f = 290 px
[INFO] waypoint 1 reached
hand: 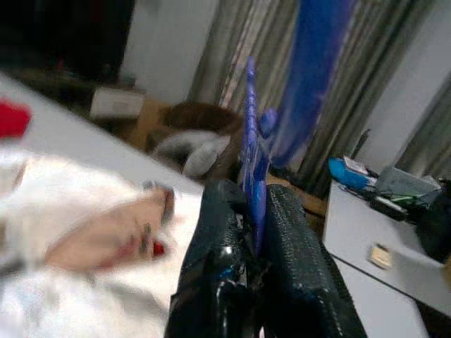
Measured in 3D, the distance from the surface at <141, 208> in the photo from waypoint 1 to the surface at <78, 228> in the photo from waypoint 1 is 3.7 in.
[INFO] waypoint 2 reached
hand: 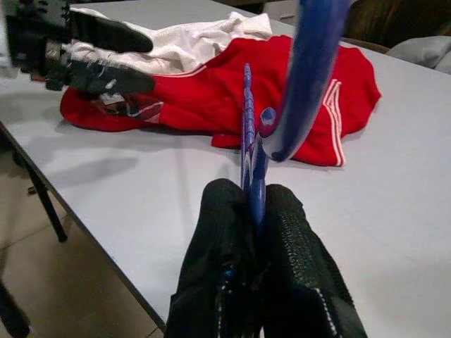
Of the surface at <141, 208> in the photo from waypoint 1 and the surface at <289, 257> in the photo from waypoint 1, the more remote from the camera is the surface at <141, 208> in the photo from waypoint 1.
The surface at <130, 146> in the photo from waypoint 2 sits 11.3 in from the camera.
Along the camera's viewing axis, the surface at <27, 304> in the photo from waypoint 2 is 31.7 in out.
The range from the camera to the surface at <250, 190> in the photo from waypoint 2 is 3.2 in.
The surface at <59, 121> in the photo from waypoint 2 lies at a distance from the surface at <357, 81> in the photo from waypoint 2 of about 15.0 in.
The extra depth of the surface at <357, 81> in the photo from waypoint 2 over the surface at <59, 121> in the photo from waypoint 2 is 3.2 in.
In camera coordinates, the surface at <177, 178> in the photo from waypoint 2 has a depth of 10.1 in.
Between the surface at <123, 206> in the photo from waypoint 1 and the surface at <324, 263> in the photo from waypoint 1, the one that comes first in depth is the surface at <324, 263> in the photo from waypoint 1.
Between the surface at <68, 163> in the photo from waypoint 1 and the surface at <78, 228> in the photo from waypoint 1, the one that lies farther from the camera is the surface at <68, 163> in the photo from waypoint 1.
